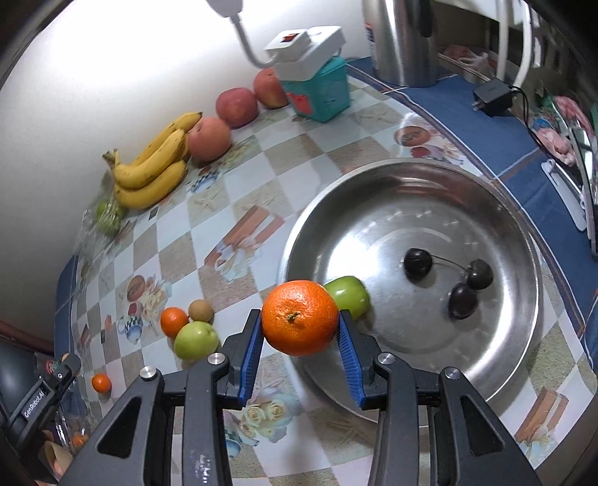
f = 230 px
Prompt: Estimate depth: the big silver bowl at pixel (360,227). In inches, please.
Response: around 8.4 in

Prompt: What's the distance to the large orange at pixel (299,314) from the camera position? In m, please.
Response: around 0.102 m

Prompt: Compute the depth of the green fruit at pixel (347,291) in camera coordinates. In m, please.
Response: around 0.165 m

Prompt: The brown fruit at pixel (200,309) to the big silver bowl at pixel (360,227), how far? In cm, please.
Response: around 17.9 cm

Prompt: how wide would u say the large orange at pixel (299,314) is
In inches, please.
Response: around 1.4 in

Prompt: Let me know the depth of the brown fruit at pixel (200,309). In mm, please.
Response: around 214 mm

